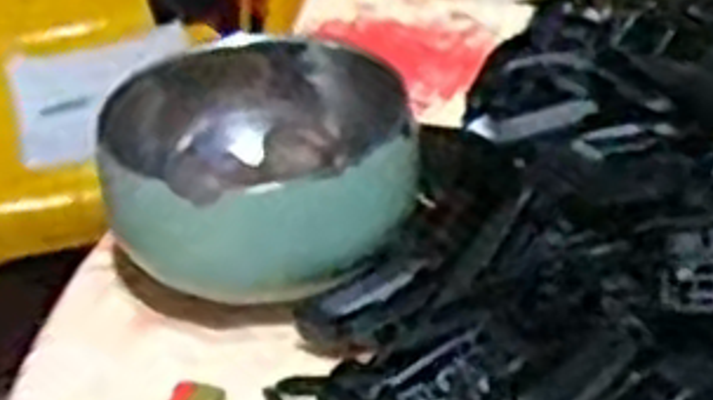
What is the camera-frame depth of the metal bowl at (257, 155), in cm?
55.8
